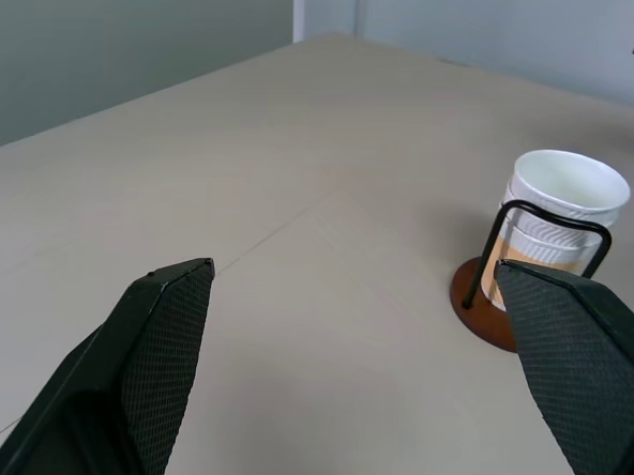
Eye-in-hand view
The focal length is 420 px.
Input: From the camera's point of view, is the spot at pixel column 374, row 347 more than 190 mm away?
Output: yep
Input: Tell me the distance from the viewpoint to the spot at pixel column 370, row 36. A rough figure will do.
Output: About 1041 mm.
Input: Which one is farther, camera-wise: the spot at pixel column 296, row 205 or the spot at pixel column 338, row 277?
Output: The more distant is the spot at pixel column 296, row 205.
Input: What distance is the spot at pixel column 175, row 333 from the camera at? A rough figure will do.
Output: It's 77 mm away.
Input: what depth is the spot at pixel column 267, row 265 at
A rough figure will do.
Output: Estimated at 410 mm.
